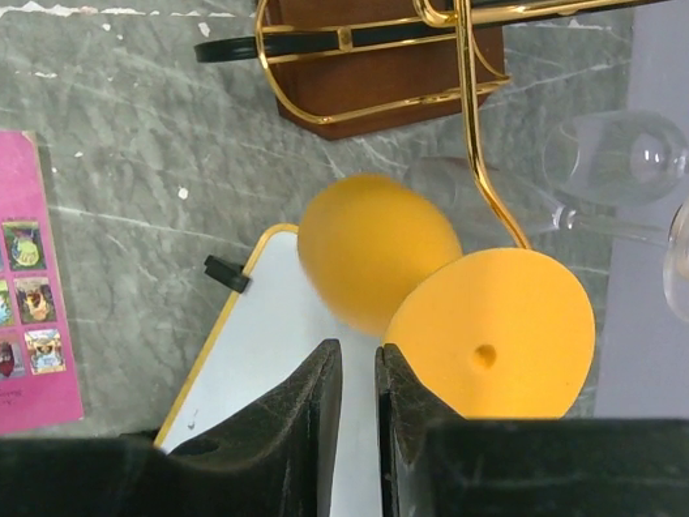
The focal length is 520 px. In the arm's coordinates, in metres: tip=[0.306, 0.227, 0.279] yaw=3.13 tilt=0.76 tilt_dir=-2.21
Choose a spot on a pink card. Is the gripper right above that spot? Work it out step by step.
Pink card: at (13, 370)
Going straight down, the gripper lands at: (196, 217)
Offset right in the image: about -0.129 m
Offset up in the image: about -0.093 m
Image right, in the arm's axes = (cos(yaw), sin(yaw)) = (cos(3.13), sin(3.13)) = (-1.000, 0.012)
Image up, in the arm's axes = (-sin(yaw), cos(yaw)) = (-0.012, -1.000)
Move = offset right * image right + offset up * image up = -0.129 * (-1.000, 0.012) + (-0.093) * (-0.012, -1.000) = (0.130, 0.091) m
Target = tip + move = (0.306, 0.227) + (0.130, 0.091) = (0.436, 0.318) m
Distance to move = sqrt(0.130^2 + 0.091^2) = 0.159 m
Lined up (within 0.02 m)? 0.159 >= 0.02, so no
